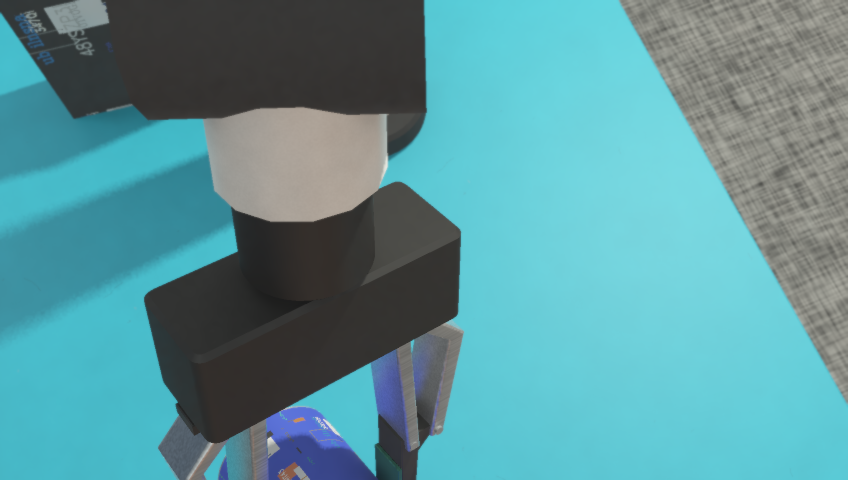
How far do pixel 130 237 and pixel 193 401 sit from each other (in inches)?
22.87

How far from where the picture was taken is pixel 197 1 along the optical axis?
0.28m

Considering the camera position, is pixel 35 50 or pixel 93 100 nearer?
pixel 35 50

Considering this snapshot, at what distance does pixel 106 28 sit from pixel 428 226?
0.55 meters

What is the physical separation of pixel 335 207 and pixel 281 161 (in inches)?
1.06

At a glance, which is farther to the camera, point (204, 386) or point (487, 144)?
point (487, 144)

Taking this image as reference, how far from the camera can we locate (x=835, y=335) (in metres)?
1.53

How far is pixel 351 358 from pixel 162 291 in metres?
0.08

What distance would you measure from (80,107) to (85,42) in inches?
4.01

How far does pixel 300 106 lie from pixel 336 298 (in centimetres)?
9.3

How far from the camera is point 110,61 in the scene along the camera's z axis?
35.65 inches

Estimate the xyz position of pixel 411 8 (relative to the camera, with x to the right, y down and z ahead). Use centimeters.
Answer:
(-0.3, -6.4, 28.7)

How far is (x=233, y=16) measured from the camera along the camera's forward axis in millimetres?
287

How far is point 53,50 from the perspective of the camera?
870 mm

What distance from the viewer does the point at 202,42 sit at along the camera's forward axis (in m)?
0.29

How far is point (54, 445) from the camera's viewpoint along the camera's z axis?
0.86 metres

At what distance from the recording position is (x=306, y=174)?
13.10 inches

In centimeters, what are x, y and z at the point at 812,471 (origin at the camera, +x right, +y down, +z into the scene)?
(31.7, 18.9, 84.8)

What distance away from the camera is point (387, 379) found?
469 millimetres

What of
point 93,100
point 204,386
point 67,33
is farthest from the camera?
point 93,100

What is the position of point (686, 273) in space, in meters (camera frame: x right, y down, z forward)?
(0.230, 0.029, 0.911)

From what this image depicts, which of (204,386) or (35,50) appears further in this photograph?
(35,50)

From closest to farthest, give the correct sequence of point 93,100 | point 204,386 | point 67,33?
point 204,386, point 67,33, point 93,100
